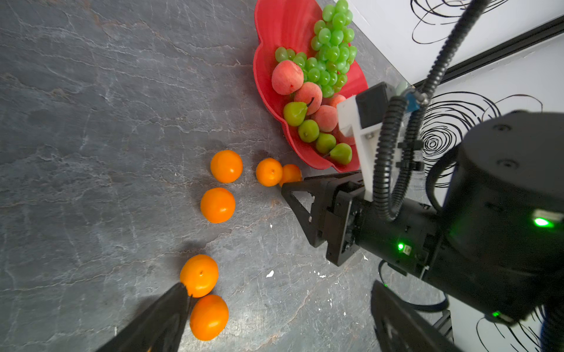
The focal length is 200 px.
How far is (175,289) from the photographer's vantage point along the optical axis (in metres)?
0.09

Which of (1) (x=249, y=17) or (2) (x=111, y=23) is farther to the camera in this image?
(1) (x=249, y=17)

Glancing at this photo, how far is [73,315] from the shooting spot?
139mm

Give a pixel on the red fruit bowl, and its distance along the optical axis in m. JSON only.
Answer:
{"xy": [275, 25], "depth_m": 0.277}

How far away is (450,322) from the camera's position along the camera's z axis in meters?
0.61

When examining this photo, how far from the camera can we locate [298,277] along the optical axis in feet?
0.88

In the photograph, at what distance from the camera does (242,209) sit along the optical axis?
23.1cm

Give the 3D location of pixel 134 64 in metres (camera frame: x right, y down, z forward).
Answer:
(-0.135, -0.099, 0.183)

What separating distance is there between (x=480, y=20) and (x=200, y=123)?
0.77 meters

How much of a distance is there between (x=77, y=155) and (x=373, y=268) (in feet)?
1.48

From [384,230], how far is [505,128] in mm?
95

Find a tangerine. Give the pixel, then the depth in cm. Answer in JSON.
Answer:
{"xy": [199, 276], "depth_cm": 16.6}

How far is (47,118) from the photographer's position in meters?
0.14

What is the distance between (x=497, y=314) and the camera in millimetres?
124

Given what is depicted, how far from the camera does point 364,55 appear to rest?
0.50 m

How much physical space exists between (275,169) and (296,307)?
6.82 inches

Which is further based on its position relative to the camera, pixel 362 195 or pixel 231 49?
pixel 231 49

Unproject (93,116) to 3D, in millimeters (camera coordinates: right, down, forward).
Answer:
(-152, -47, 160)

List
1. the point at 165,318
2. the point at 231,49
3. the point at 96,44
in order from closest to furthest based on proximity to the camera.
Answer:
1. the point at 165,318
2. the point at 96,44
3. the point at 231,49
